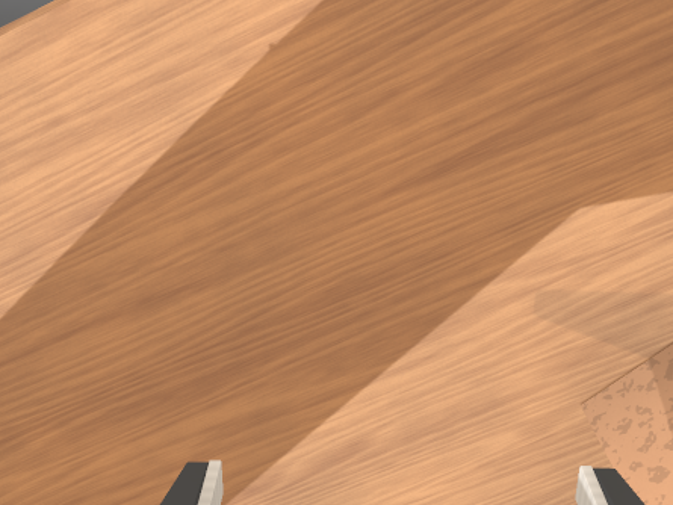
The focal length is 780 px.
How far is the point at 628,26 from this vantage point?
8.74 inches

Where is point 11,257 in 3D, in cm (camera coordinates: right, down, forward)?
(-10.3, 0.2, 24.8)

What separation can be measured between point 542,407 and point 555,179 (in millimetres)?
84

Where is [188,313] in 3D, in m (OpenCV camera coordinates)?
(-0.048, 0.020, 0.257)

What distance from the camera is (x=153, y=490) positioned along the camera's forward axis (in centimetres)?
28.5

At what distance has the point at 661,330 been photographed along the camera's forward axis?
262 millimetres

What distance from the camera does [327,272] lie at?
25.2 cm

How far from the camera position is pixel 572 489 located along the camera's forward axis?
28.8 centimetres

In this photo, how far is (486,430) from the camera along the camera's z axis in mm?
277

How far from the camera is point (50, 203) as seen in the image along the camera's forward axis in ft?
0.791

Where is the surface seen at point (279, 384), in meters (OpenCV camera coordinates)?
(-0.020, 0.045, 0.268)

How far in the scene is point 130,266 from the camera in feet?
0.820

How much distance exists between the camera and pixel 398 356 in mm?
265
